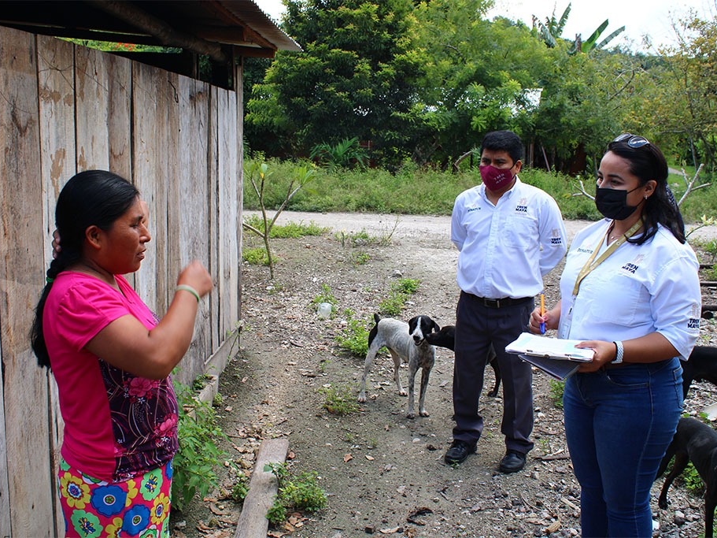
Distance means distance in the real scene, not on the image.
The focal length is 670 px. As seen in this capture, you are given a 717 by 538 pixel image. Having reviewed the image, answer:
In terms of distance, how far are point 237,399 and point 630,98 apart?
2438 cm

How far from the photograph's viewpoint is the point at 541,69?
26.2 m

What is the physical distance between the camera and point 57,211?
2.08 metres

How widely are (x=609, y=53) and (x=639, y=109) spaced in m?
11.7

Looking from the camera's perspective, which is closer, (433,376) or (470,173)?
(433,376)

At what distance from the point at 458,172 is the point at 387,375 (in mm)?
17031

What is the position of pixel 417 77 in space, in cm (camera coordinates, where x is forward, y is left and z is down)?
(2518, -222, -719)

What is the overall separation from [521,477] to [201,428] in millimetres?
2161

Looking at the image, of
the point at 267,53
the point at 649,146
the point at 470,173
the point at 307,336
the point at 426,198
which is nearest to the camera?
the point at 649,146

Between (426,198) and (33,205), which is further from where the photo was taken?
(426,198)

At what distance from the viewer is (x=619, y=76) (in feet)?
88.7

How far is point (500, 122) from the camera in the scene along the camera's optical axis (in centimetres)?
2471

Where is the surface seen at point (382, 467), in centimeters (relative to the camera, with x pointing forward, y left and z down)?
(474, -17, 140)

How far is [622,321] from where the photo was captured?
8.71ft

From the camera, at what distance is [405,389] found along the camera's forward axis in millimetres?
6203

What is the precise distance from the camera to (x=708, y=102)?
21996 mm

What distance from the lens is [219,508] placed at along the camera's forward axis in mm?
4100

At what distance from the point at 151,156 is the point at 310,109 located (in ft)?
69.2

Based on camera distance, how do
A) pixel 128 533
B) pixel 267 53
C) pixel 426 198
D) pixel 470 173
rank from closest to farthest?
pixel 128 533 < pixel 267 53 < pixel 426 198 < pixel 470 173

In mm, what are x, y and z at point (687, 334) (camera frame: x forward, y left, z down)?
(2537, -1253, 249)

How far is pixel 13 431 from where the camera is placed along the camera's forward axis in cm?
272

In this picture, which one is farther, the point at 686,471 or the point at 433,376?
the point at 433,376

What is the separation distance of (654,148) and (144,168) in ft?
9.30
